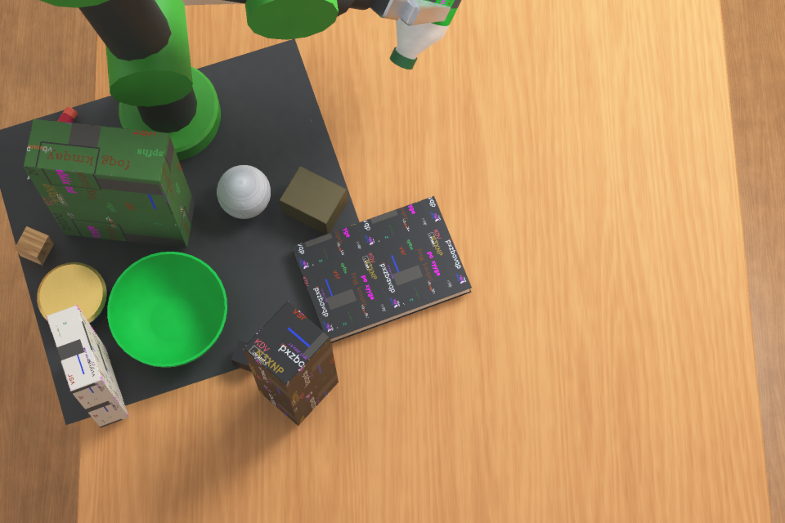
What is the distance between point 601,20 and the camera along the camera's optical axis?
6.960 feet

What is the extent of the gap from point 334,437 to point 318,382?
0.095 meters

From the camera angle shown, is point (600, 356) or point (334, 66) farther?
point (334, 66)

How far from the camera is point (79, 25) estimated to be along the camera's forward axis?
299.6 cm

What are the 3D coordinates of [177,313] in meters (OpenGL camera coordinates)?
(-0.264, -0.064, -1.997)

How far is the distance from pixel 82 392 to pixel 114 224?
0.832ft

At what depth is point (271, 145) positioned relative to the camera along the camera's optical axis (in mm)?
2071

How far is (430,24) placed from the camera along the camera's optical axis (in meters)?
1.862

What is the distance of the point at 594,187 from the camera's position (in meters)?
2.046

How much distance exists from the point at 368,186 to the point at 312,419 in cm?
30.7

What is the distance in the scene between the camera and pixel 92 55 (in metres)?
2.976

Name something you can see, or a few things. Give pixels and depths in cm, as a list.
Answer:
- ball (244, 191): 198.3 cm

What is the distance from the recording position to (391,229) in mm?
2013

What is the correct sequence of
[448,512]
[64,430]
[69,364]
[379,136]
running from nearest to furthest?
[69,364] < [448,512] < [379,136] < [64,430]

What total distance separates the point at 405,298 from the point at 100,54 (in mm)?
522

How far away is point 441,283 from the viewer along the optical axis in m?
1.989

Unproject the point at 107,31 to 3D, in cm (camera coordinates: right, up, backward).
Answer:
(-31.0, 25.1, -177.3)

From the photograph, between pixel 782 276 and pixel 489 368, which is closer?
pixel 489 368
